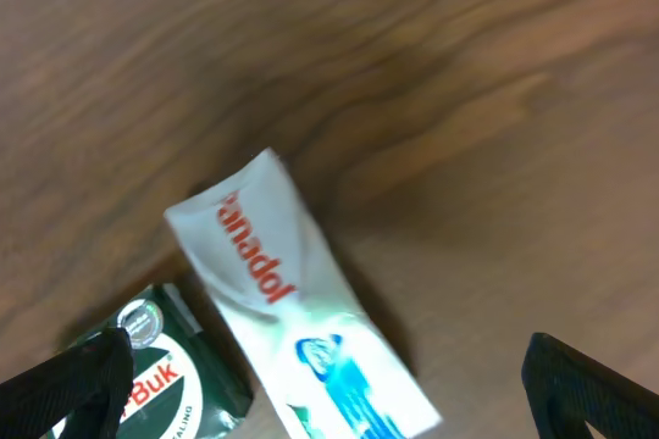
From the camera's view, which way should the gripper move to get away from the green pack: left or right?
right
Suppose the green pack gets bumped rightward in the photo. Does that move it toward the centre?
yes
